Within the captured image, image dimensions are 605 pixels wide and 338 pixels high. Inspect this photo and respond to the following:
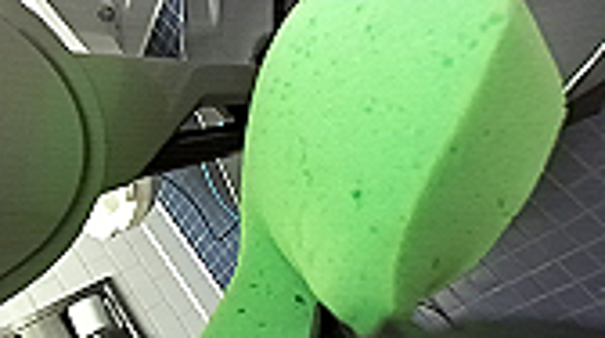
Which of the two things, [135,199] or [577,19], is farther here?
[135,199]

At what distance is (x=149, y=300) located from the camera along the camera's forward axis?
112.4 cm

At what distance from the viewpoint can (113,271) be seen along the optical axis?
3.615ft

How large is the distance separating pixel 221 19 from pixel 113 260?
957mm

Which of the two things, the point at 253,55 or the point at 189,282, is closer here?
the point at 253,55

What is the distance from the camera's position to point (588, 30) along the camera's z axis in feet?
1.066

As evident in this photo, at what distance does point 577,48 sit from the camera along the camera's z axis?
32.9 centimetres

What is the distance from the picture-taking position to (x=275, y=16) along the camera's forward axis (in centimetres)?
52.7

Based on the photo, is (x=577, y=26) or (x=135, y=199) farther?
(x=135, y=199)

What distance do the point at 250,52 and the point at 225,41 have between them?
0.069m

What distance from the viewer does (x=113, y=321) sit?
1032 mm

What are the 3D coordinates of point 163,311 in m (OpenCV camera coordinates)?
(-0.470, 0.505, 1.133)

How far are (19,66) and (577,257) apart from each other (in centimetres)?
84.3

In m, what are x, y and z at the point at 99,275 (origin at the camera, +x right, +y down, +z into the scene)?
(-0.668, 0.355, 1.073)

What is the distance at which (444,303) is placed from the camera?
0.764 metres

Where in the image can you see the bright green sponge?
[397,152]

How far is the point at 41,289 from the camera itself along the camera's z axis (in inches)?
38.27

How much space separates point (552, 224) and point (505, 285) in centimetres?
16.9
